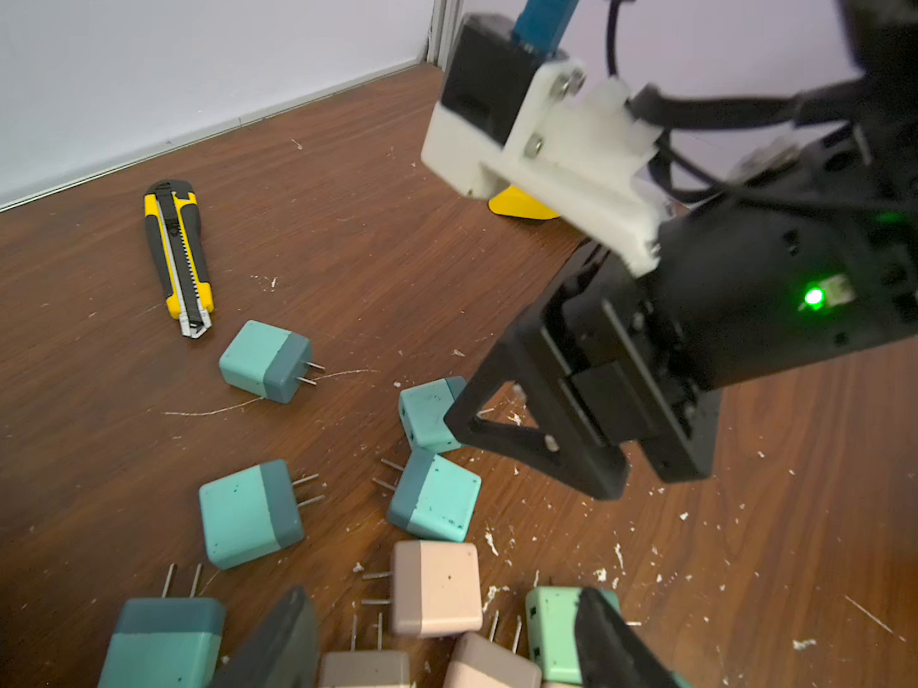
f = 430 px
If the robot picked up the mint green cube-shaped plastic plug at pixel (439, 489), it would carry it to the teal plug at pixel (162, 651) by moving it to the left in the frame.
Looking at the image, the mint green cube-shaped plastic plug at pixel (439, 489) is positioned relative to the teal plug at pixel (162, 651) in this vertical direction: up.
